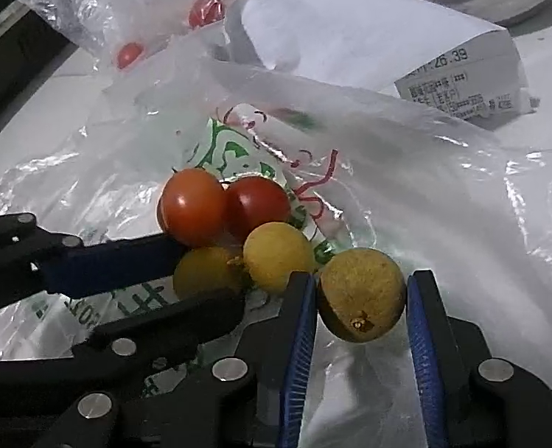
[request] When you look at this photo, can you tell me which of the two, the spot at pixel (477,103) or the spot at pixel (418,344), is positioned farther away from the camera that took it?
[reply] the spot at pixel (477,103)
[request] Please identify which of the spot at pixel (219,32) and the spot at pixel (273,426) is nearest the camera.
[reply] the spot at pixel (273,426)
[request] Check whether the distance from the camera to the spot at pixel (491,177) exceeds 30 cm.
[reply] no
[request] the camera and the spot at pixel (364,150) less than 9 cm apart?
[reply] no
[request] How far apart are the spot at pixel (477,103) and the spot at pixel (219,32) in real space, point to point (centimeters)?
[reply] 10.6 cm
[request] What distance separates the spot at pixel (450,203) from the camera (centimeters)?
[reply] 15.0 cm
